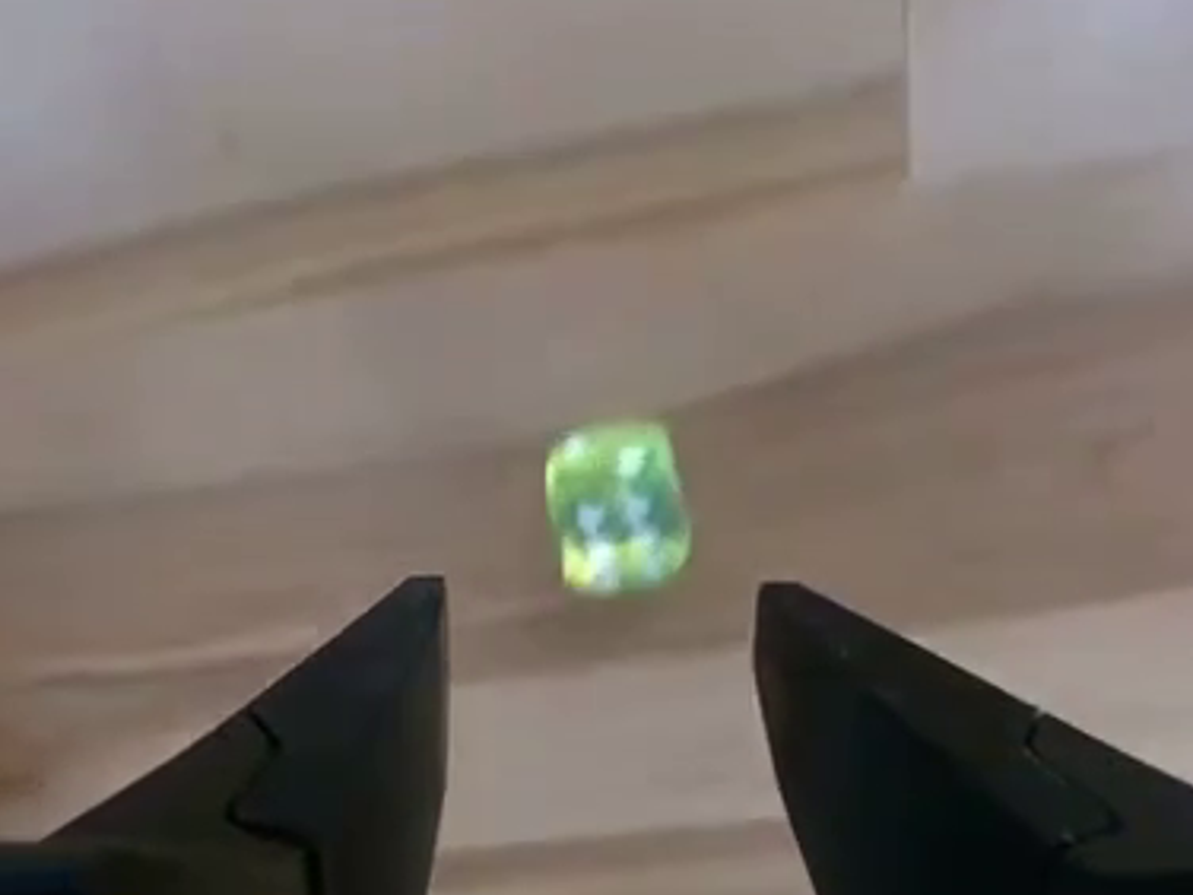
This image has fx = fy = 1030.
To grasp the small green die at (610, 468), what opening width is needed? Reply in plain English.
Best guess: 1.5 centimetres.
